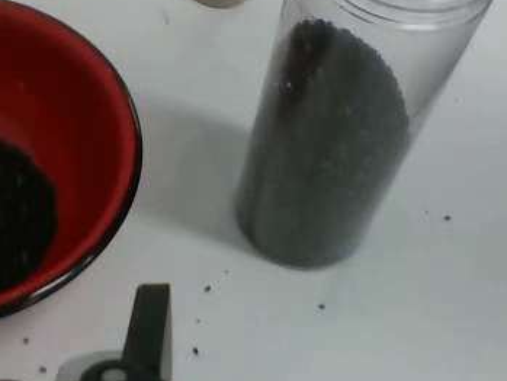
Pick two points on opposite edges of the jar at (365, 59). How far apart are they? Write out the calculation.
Physical size ≈ 5.8 cm
Edges: (280, 28), (440, 87)
Size in the image = sqrt((440 - 280)^2 + (87 - 28)^2) = 171 px
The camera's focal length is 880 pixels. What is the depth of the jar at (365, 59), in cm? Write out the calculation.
Distance from the camera = focal length * physical size / size in the image = 880 * 5.8 / 171 = 29.8 cm
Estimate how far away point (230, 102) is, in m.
0.444
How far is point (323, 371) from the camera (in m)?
0.374
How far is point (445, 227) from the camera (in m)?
0.420
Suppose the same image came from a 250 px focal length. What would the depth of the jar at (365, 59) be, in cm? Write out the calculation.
Distance from the camera = focal length * physical size / size in the image = 250 * 5.8 / 171 = 8.5 cm
